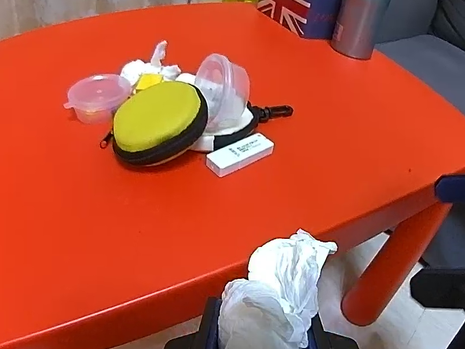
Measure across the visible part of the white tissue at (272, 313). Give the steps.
Real size ≈ 2.9 cm
Opposite edges: (221, 299), (310, 324)
Apparent size = √((310 - 221)² + (324 - 299)²) = 92 px
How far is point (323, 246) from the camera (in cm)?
12.8
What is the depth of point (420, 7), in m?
0.800
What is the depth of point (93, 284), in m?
0.189
